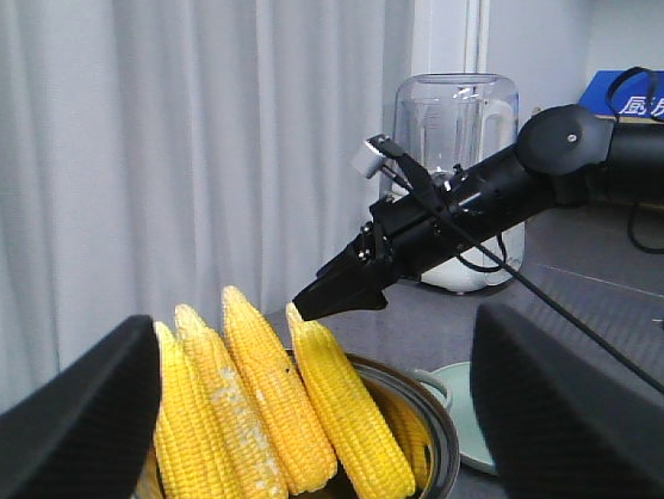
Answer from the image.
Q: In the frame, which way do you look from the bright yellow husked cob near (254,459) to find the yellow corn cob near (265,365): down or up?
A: Up.
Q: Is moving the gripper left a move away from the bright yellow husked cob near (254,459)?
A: No.
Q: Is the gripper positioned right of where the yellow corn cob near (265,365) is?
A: Yes.
